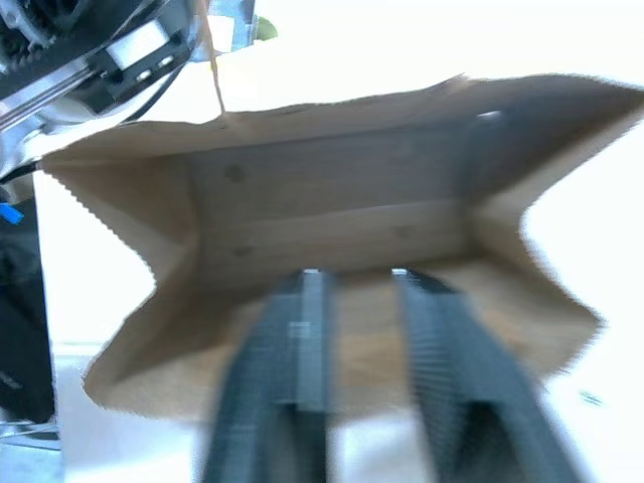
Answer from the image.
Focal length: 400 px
Euclidean distance point column 445, row 295 to point column 98, row 363 (centimeters) = 9.5
point column 98, row 363 camera distance (centimeters) = 10.9
point column 291, row 336 → point column 475, row 347 length (centimeters) = 3.1
camera depth of point column 445, row 295 (centimeters) = 7.7
camera distance difference point column 408, row 278 vs point column 475, row 347 (centimeters) = 2.1
3D dist point column 447, row 351 to point column 408, row 278 (centimeters) = 2.4
